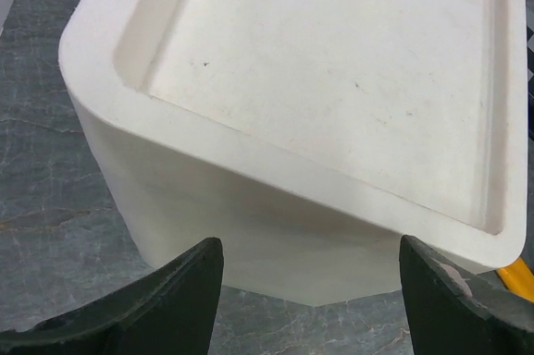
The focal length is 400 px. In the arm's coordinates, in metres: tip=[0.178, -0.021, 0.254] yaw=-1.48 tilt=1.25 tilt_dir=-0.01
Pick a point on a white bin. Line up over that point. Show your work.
White bin: pixel (298, 99)
Where the gripper would land: (232, 304)
Error right in the image ≈ -0.003 m
Error up in the image ≈ 0.068 m
Image right, in the arm's axes = (cos(yaw), sin(yaw)) = (cos(-1.48), sin(-1.48)) = (0.091, -0.996)
Image up, in the arm's axes = (-sin(yaw), cos(yaw)) = (0.996, 0.091)
Move = error right × image right + error up × image up = -0.003 × (0.091, -0.996) + 0.068 × (0.996, 0.091) = (0.067, 0.009) m
New position = tip + move = (0.178, -0.021) + (0.067, 0.009) = (0.245, -0.012) m
Distance to move = √(0.067² + 0.009²) = 0.068 m
Lined up already (within 0.02 m)? 0.068 ≥ 0.02, so no
